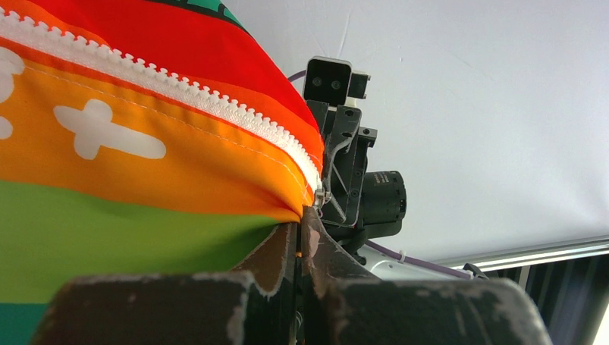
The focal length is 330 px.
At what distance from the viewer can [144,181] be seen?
0.382ft

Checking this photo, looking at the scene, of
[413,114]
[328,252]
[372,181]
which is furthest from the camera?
[413,114]

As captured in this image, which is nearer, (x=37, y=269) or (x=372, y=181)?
(x=37, y=269)

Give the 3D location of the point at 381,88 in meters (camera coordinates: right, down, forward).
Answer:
(0.144, -0.157, 0.611)

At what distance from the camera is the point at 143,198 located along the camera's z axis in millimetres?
118

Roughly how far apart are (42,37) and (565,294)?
303.9 centimetres

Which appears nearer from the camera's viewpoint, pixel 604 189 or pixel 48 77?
pixel 48 77

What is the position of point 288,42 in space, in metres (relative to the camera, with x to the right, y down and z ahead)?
(-0.028, -0.224, 0.567)

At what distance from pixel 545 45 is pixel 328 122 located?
581 millimetres

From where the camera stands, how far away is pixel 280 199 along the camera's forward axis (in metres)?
0.12

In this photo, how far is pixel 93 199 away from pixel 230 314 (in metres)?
0.11

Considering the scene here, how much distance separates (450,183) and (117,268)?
0.69 metres

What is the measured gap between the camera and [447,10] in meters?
0.57

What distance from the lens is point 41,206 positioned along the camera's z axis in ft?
0.38

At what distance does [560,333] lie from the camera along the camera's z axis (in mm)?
2220

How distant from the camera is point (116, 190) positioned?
116 mm

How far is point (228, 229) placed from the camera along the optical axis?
0.12m

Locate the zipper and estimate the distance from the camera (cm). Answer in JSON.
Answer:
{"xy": [167, 89], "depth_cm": 11.2}
